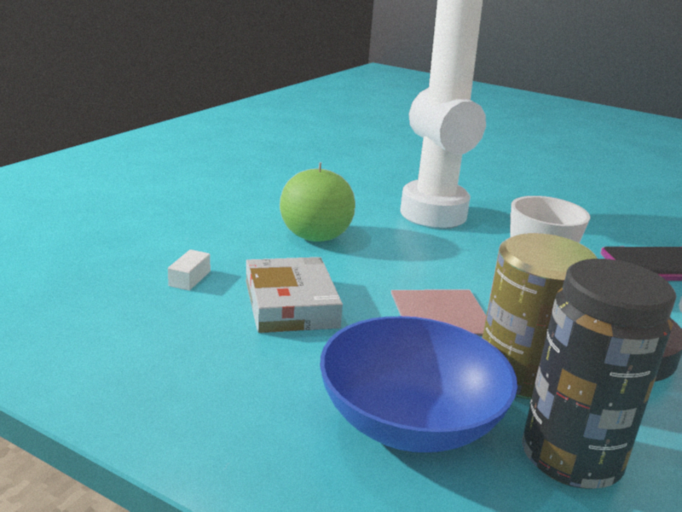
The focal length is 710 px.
### Estimate the true distance between the tile at (442, 307) and the bowl at (417, 382). Round it. Answer in a sentence.
From the tile at (442, 307) to the bowl at (417, 382) it is 13 centimeters.

### Where along the depth axis is the bowl at (417, 382), counting from the camera? Round it. Answer in a sentence.
The estimated depth of the bowl at (417, 382) from the camera is 54 centimeters.

### How far does the box at (292, 294) sit from the block at (188, 270)? Round it. Answer in a sentence.
The real-world distance between the block at (188, 270) and the box at (292, 294) is approximately 11 centimeters.

### Camera distance of the spot at pixel (575, 407)? Round it. Answer in a sentence.
The z-distance from the camera to the spot at pixel (575, 407) is 43 centimeters.

### What's the depth to the spot at pixel (622, 356)? Round it. Answer in a sentence.
The spot at pixel (622, 356) sits 41 centimeters from the camera.

